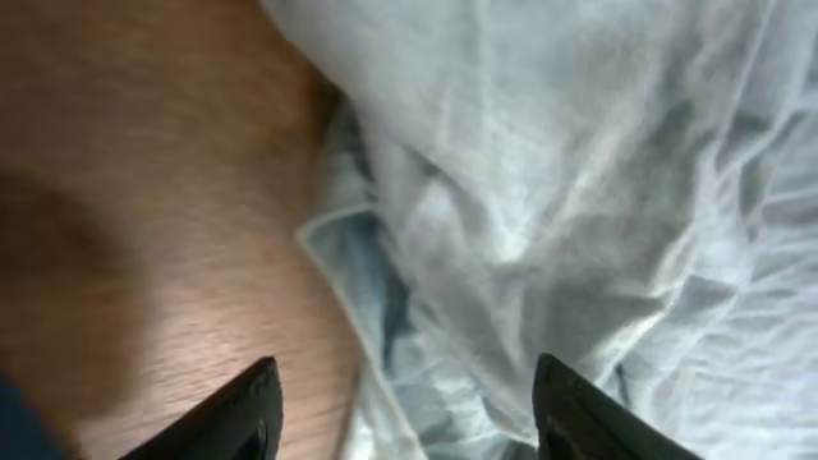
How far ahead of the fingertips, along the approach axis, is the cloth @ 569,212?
about 4.1 centimeters

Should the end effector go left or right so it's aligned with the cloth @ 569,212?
right

